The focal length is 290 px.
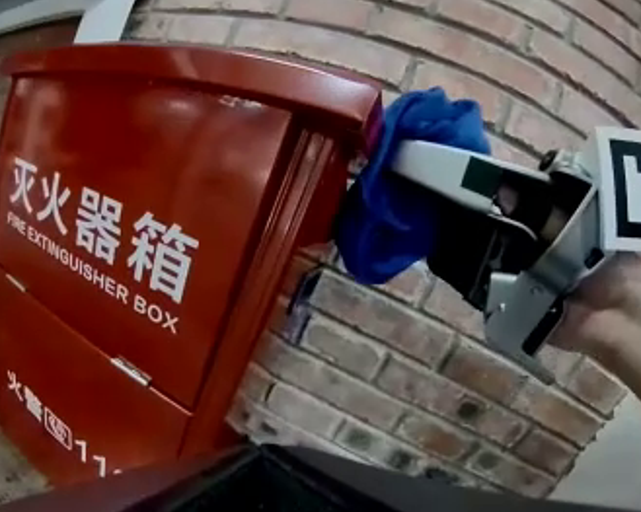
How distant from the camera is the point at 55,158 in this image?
0.550ft

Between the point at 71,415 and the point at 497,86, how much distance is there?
602 mm

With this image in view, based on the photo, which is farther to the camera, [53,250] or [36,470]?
[36,470]

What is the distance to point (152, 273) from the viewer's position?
0.526 ft

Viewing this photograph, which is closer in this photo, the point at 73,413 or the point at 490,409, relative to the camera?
the point at 73,413

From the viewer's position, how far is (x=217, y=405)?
0.167 meters

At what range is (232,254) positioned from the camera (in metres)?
0.150

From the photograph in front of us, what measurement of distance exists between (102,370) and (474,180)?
29.4 centimetres

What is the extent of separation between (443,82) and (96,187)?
1.260 feet

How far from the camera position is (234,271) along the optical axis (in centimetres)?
15.1

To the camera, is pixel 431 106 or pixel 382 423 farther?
pixel 382 423

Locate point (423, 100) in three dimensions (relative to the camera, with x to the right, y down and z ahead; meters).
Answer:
(0.065, -0.096, 0.176)

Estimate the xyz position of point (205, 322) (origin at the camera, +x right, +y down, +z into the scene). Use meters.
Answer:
(-0.066, 0.038, 0.158)

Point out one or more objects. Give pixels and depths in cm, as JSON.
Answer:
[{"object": "cloth", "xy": [402, 183], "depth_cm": 20.0}]

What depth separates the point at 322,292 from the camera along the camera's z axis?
15.15 inches

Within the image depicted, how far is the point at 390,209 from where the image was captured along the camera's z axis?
19.6cm

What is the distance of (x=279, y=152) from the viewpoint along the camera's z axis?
140mm

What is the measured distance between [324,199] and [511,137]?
30.8cm
